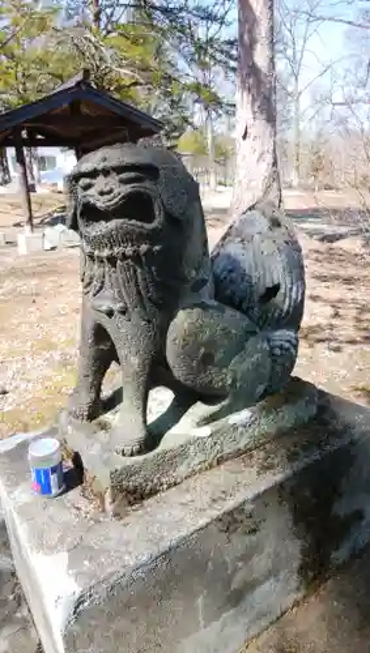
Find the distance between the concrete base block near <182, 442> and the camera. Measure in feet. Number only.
4

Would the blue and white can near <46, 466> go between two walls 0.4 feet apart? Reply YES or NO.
YES.

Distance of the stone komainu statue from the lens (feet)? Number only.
4

